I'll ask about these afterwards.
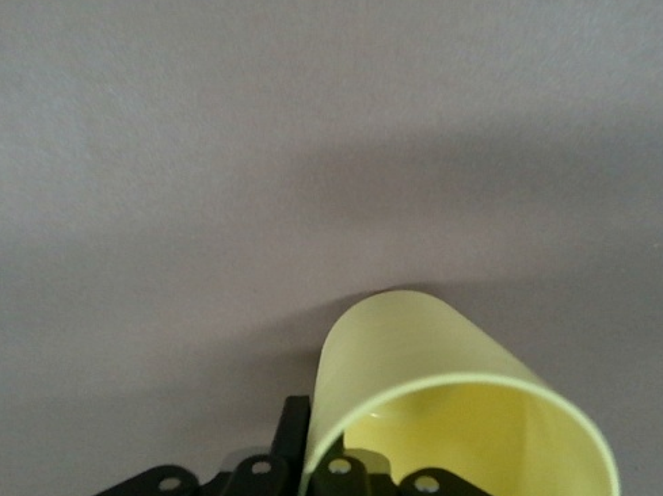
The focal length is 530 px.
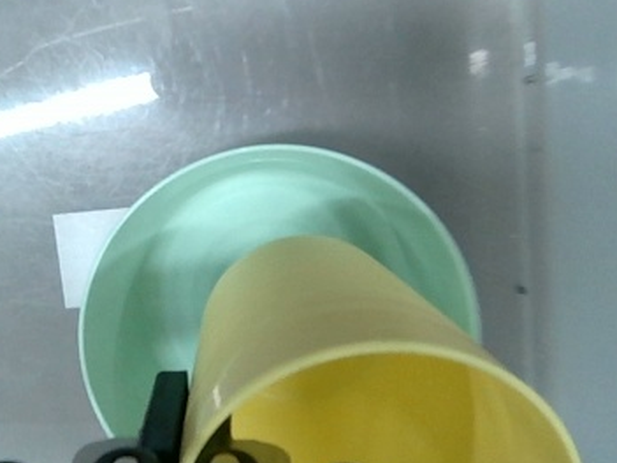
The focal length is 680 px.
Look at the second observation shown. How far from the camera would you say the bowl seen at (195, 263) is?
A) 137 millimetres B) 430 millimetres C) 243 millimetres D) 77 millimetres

C

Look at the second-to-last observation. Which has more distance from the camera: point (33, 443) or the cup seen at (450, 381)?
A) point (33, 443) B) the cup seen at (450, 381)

A

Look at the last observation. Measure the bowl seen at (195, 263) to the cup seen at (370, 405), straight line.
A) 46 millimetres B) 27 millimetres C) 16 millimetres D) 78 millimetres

D

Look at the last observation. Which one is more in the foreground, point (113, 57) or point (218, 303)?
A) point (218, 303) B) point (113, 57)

A

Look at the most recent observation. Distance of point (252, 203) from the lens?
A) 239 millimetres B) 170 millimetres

A

